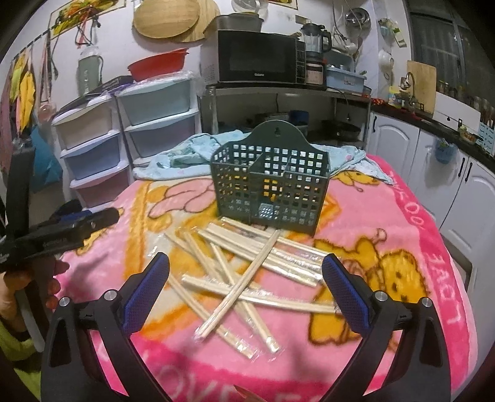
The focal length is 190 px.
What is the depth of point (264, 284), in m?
0.229
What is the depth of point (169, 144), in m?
0.780
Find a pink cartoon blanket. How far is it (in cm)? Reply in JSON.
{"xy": [375, 225], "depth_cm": 29.4}
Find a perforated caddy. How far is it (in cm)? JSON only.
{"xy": [270, 177], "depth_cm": 26.3}
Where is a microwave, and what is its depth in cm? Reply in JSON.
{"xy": [232, 56], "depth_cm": 62.5}
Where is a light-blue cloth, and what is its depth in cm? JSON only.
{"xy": [188, 159], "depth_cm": 52.2}
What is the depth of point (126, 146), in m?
0.725
